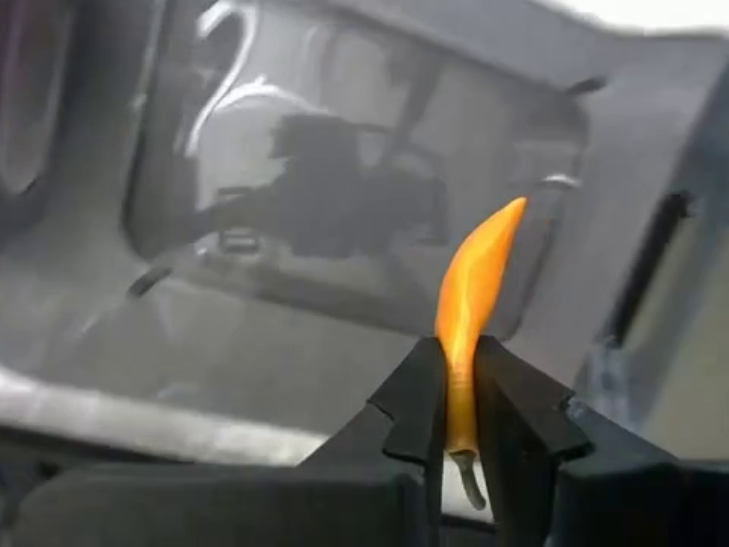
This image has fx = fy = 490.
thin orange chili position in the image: (476,281)
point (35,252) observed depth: 20.0 centimeters
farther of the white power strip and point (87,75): Not in view
